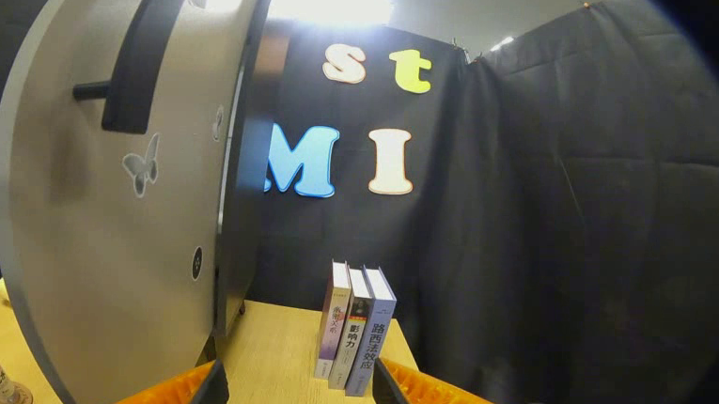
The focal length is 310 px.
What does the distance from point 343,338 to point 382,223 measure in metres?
0.609

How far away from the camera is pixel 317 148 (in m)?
1.032

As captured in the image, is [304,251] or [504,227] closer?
[504,227]

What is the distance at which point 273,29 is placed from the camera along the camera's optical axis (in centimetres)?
45.2

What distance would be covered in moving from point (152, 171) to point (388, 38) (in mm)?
1337

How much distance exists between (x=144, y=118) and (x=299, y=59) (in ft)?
3.785

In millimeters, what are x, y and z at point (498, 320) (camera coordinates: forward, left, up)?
(746, -422, -368)

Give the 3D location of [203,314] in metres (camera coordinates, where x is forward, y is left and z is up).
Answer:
(0.346, 0.211, -0.175)

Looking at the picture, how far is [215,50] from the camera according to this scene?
9.99 inches

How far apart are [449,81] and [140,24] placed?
133.0 cm

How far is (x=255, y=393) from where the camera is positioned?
40.7 centimetres

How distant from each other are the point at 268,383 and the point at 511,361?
652 mm

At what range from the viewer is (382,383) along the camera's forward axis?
117mm

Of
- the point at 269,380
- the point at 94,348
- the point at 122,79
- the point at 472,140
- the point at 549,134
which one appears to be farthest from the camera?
the point at 472,140

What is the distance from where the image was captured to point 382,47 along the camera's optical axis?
116.4 cm

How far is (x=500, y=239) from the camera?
32.99 inches

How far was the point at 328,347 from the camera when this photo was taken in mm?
488

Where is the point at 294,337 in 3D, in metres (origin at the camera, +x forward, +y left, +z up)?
(0.617, 0.140, -0.356)

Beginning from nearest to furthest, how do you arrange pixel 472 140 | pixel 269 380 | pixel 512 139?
pixel 269 380 → pixel 512 139 → pixel 472 140

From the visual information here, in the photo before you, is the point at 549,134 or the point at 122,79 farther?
the point at 549,134

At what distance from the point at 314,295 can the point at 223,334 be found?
0.552 metres

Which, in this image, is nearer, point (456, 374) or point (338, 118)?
point (456, 374)

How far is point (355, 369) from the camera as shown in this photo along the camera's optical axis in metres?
0.452
